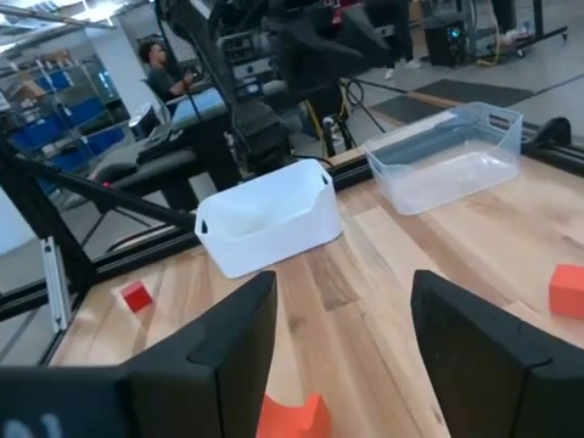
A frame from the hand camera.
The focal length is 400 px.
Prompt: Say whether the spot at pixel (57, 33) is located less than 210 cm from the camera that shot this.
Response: nope

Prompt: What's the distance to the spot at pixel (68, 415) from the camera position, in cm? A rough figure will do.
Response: About 4 cm.

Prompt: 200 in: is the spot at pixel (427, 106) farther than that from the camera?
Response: nope

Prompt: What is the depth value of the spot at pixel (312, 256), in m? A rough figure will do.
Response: Approximately 0.54 m.

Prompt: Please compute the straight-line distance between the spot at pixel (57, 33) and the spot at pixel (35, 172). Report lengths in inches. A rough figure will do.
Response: It's about 189 in.

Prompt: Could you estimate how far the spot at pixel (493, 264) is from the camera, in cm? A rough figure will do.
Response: It's 40 cm away.

